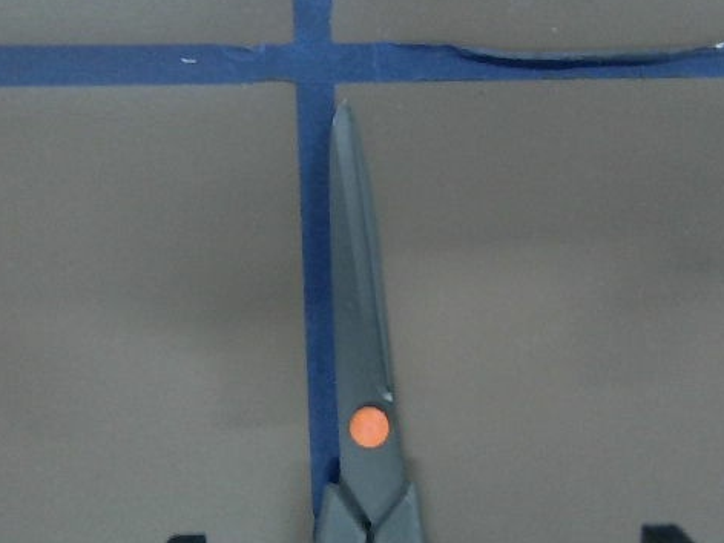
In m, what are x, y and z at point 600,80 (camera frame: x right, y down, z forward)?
(0.063, -0.050, 0.189)

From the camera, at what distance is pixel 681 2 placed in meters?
0.191

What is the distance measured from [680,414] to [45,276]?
0.557 ft

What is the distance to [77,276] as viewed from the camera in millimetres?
178

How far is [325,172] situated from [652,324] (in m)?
0.096

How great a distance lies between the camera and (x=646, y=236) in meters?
0.190

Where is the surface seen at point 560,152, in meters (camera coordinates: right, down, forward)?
(0.052, -0.031, 0.188)

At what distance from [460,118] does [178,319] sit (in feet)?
0.291

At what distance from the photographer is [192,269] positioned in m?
0.180

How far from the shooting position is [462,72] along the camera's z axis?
0.185 meters

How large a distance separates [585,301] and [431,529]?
73 millimetres

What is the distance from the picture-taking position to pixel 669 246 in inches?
7.52

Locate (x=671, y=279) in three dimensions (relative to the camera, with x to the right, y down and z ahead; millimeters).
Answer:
(83, 2, 191)

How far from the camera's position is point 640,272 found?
190mm

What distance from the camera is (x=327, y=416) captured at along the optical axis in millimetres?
184

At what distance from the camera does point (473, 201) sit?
186mm

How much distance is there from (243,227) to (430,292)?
0.051 meters

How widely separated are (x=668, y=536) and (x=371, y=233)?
0.096 m
